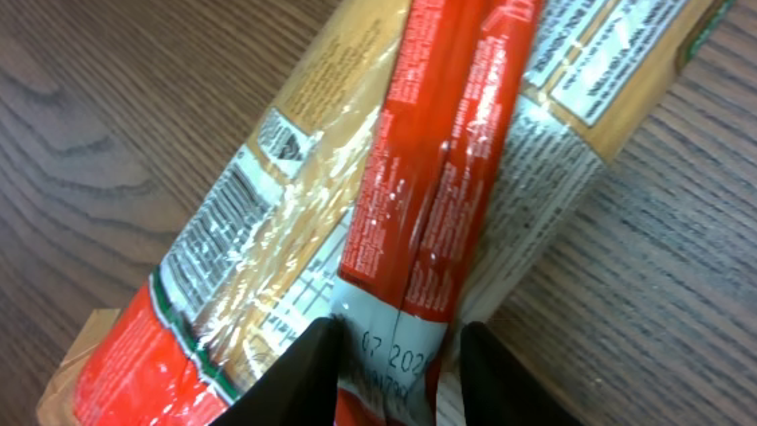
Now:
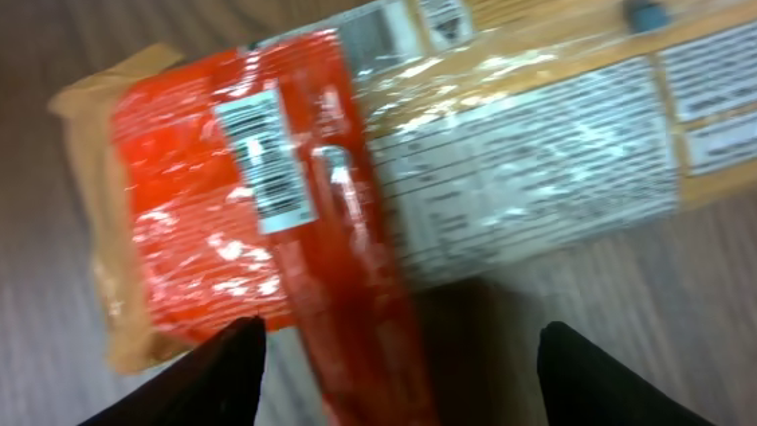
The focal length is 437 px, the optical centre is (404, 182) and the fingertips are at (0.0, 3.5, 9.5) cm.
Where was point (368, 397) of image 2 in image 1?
out of view
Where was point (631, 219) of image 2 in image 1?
[569, 201]
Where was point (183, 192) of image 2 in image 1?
out of view
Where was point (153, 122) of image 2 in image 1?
[106, 395]
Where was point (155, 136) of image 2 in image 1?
[111, 408]
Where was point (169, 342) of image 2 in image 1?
out of view
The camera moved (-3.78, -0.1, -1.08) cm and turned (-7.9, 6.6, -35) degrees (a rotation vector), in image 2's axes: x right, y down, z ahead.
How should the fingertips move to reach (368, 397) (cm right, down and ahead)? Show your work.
Match in image 1: out of view, so can't triangulate
Depth ≈ 10.6 cm
Right of the camera = (x − centre x) × depth ÷ focal length = (368 − 404) × 10.6 ÷ 437 = -0.9 cm
Down from the camera = (y − centre y) × depth ÷ focal length = (397 − 182) × 10.6 ÷ 437 = 5.2 cm
Offset = (right, down, depth) − fingertips = (-0.9, 5.2, 10.6) − (0.0, 3.5, 9.5) = (-0.9, 1.7, 1.1) cm
If I closed now, would that point be between the fingertips? no
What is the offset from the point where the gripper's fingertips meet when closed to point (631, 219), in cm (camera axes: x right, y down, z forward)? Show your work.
Match in image 1: (569, 201)
Lens distortion: small
Without the rotation = (569, 201) rotated by (7.9, -6.6, 35) degrees = (494, 218)
Shift in x = 494 − 631 = -137 px
Pixels from centre = 494 − 404 = 90 px
Depth = (focal length × move right − pixels from centre × move ahead) ÷ shift = (437 × (-3.78) − 90 × (-1.08)) ÷ (-137) = (-1651.86 − (-97.2)) ÷ (-137) = -1554.66 ÷ (-137) = 11.3 cm
Right of the camera = (x − centre x) × depth ÷ focal length = (631 − 404) × 11.3 ÷ 437 = 5.9 cm
Down from the camera = (y − centre y) × depth ÷ focal length = (219 − 182) × 11.3 ÷ 437 = 1.0 cm
Offset = (right, down, depth) − fingertips = (5.9, 1.0, 11.3) − (0.0, 3.5, 9.5) = (5.9, -2.5, 1.8) cm
If I closed now, would that point be between the fingertips? no
